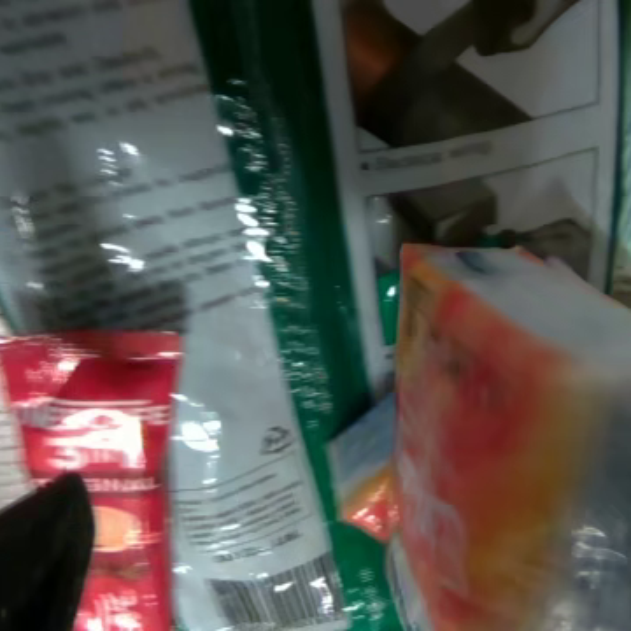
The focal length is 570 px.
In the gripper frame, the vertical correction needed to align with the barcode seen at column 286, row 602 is 0.076 m down.
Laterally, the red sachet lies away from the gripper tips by 0.050 m to the left.
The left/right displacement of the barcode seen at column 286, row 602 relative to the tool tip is 0.016 m to the left.
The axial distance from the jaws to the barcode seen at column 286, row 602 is 0.044 m.
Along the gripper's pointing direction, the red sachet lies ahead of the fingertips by 0.023 m.
